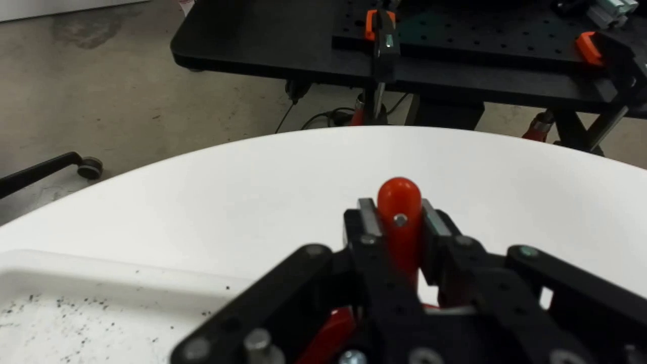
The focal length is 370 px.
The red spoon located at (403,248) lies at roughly 0.154 meters from the camera.
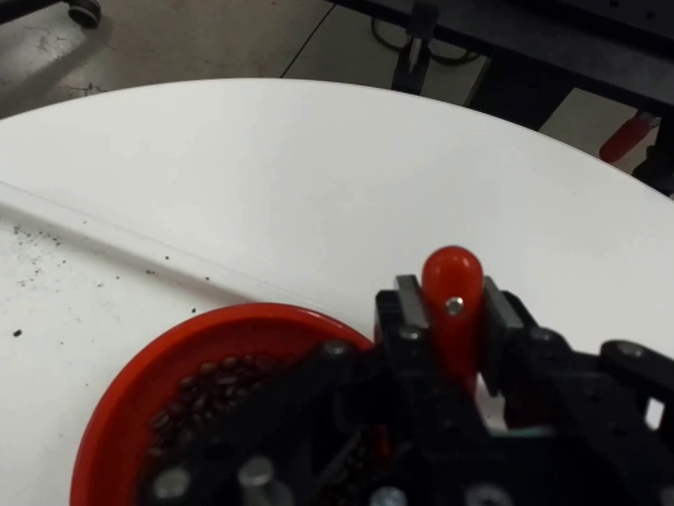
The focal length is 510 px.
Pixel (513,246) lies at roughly 0.323 meters from the camera.
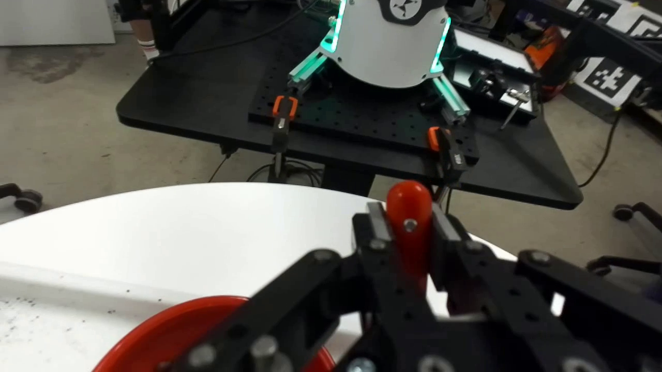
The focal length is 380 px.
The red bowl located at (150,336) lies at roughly 0.246 meters from the camera.
